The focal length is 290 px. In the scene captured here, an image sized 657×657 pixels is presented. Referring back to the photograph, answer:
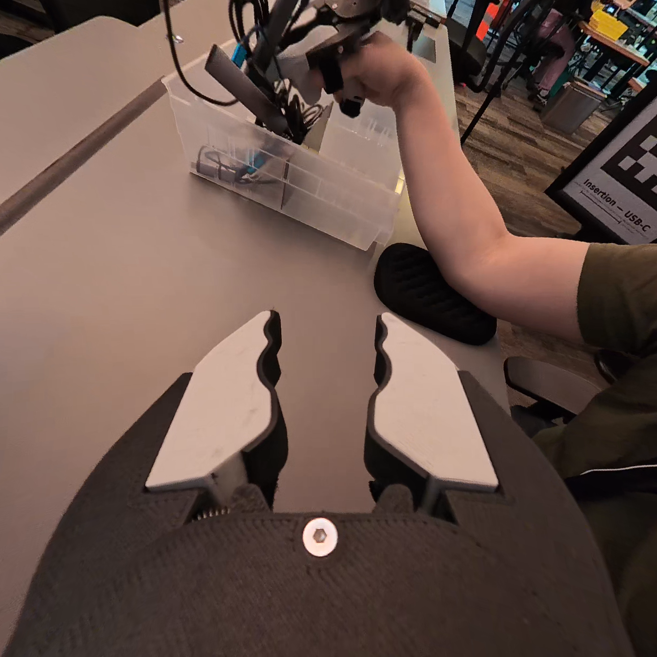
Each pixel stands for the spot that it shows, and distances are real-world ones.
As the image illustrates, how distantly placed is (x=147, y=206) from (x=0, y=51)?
6.039 ft

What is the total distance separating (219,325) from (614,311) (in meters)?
0.41

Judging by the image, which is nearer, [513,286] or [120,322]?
[120,322]

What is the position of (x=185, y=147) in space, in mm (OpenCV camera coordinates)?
(-176, -224, 367)

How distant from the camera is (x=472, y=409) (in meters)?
0.08

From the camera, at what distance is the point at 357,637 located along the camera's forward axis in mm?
39

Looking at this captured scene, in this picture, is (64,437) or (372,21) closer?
(64,437)

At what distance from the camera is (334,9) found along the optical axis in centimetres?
32.2

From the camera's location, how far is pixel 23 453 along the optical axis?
8.25 inches

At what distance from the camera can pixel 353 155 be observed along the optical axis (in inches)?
19.68

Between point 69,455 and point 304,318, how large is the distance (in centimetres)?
23.1

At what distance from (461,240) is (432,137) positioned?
122 millimetres

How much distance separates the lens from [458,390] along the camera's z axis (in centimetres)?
8.4

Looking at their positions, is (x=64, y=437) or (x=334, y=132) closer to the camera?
(x=64, y=437)

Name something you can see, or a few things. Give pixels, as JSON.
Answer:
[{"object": "clear bin", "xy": [320, 187]}]

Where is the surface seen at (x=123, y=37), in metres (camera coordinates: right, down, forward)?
(-0.349, -0.495, 0.510)

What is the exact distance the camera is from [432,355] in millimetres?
98

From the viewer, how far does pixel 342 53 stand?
1.078ft
